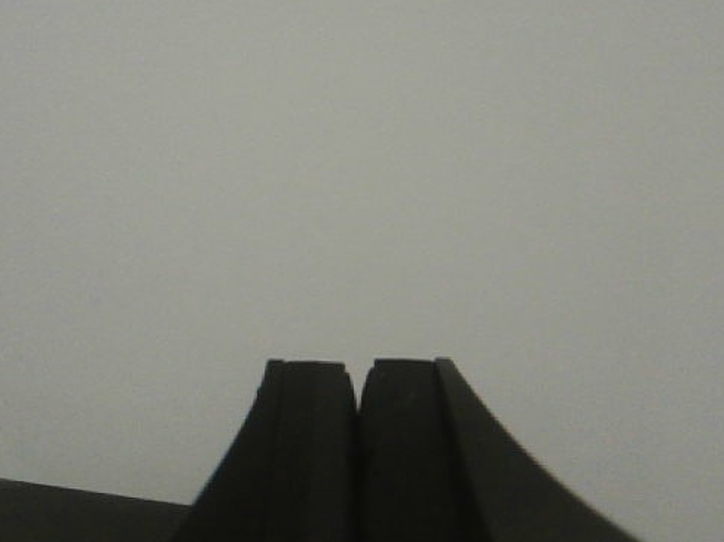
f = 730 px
depth excess of pixel (555, 14) over pixel (483, 465)	0.680 meters
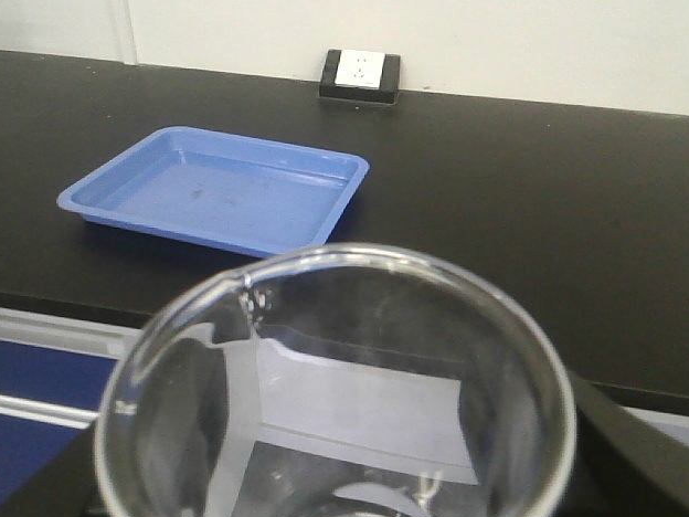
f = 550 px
depth excess of pixel (635, 379) over pixel (543, 352)	0.396 meters
